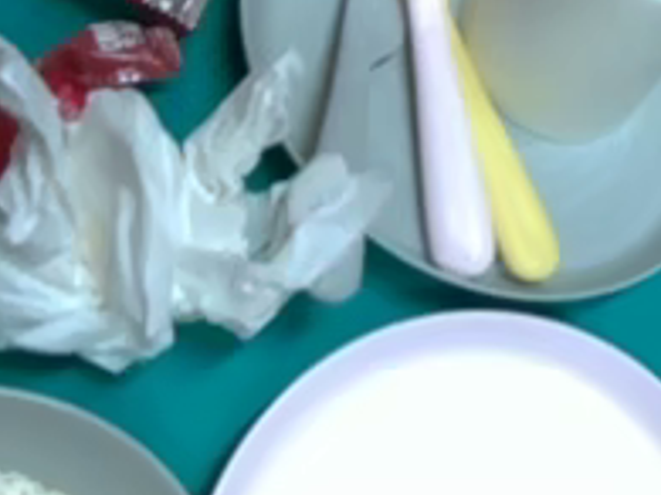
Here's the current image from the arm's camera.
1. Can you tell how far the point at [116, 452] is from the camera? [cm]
That's 29.1cm.
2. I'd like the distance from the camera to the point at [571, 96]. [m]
0.376m.
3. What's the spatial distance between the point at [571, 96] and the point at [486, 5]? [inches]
About 1.7in apart.
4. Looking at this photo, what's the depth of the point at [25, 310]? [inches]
Maybe 12.4in.
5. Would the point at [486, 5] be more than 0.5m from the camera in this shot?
no
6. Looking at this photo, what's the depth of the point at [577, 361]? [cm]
36.3cm, roughly.
